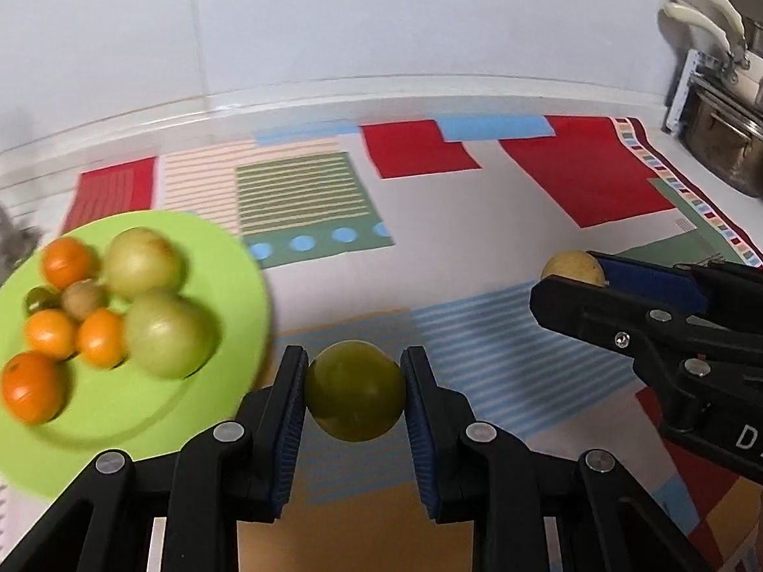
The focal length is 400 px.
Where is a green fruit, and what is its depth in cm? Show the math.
Pixel: (356, 390)
Opposite edges: (313, 418), (397, 364)
Size in the image = √((397 - 313)² + (418 - 364)²) = 100 px
Real size ≈ 2.8 cm
Distance from the camera = focal length · real size / size in the image = 400 · 2.8 / 100 = 11.2 cm
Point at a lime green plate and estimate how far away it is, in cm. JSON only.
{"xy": [111, 419], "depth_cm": 17.4}
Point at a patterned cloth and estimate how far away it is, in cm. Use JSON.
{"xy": [587, 185], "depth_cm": 36.3}
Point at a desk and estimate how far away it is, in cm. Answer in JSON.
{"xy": [489, 283], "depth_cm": 26.4}
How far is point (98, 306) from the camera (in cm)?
21.5
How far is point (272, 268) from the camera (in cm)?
26.9
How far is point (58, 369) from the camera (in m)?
0.18
